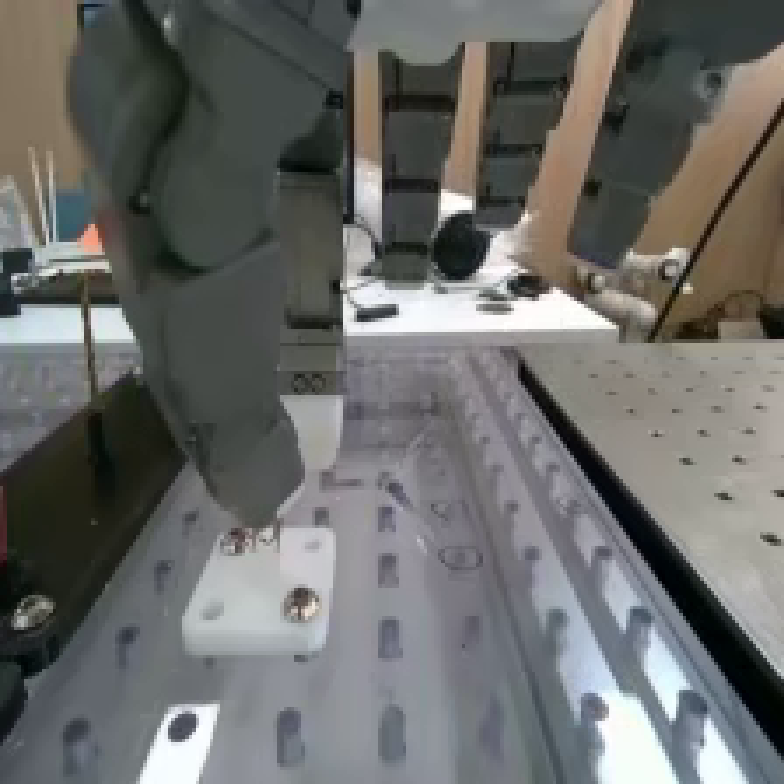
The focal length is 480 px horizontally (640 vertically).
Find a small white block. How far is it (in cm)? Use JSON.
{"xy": [236, 607], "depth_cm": 13.7}
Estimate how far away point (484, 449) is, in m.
0.230
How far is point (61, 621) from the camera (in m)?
0.133
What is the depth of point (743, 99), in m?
2.485
